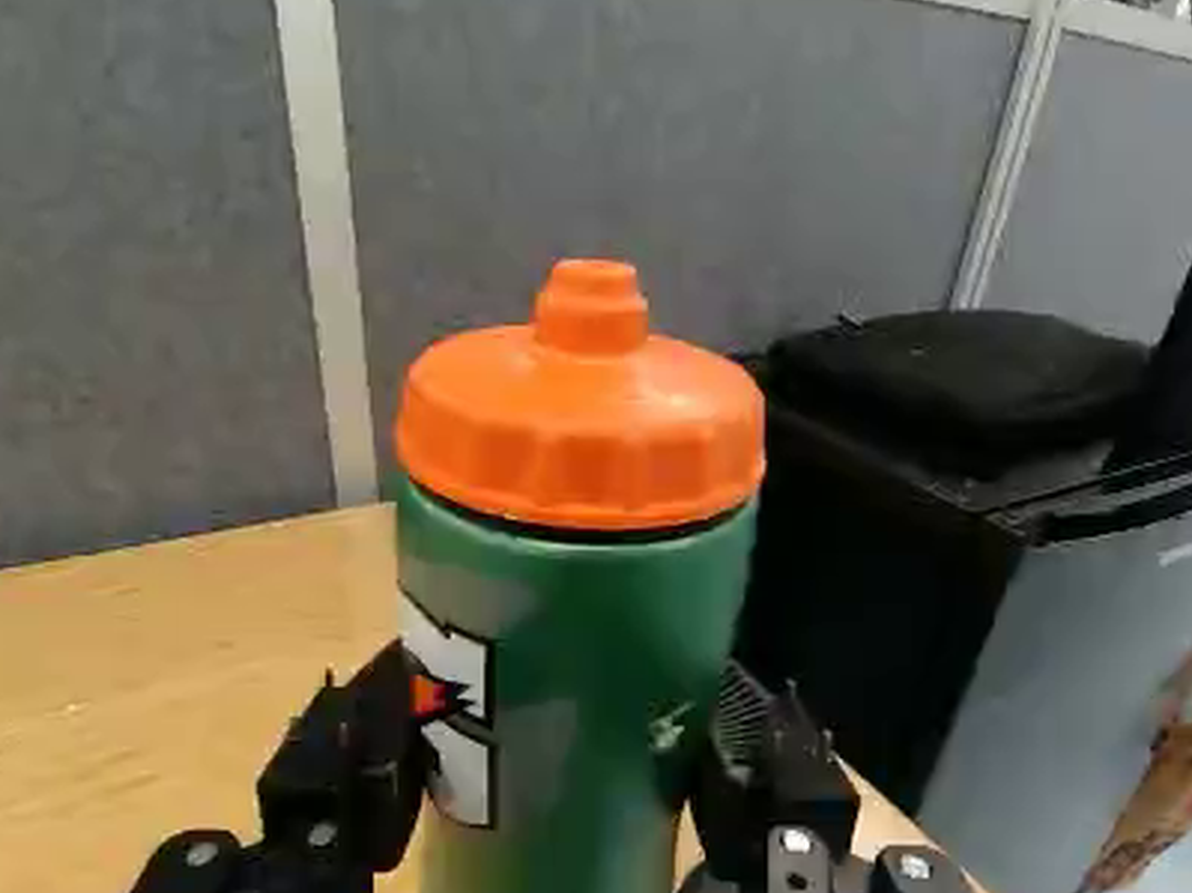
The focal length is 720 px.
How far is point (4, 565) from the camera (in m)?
0.580
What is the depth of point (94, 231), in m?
0.509
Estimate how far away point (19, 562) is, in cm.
58.4
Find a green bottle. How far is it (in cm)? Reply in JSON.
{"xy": [578, 449], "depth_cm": 10.5}
